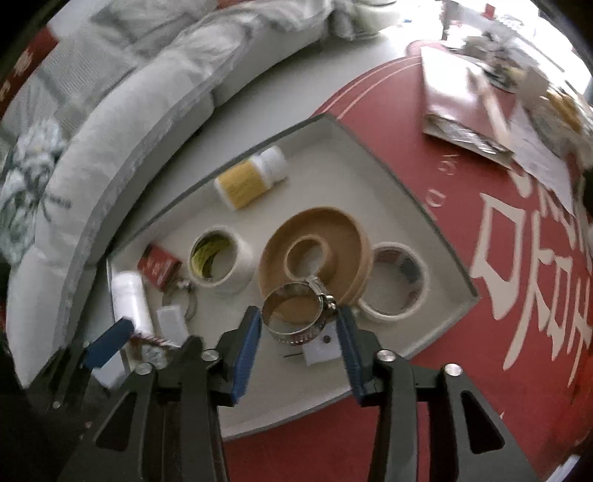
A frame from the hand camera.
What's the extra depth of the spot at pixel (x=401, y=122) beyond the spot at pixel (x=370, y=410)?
7.9 centimeters
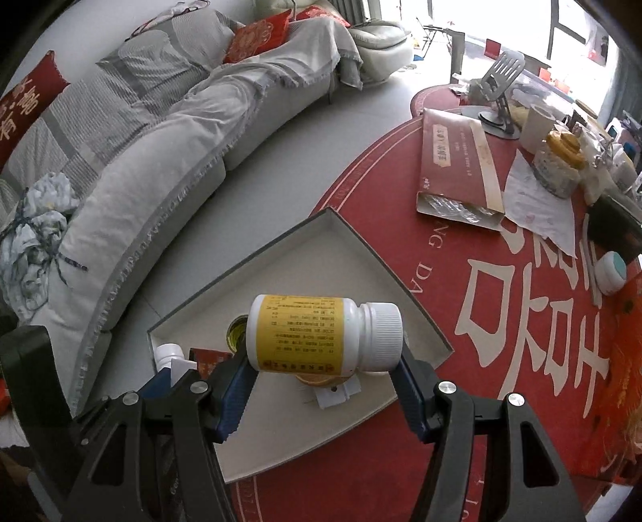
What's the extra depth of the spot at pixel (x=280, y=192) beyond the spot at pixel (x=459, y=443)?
95.8 centimeters
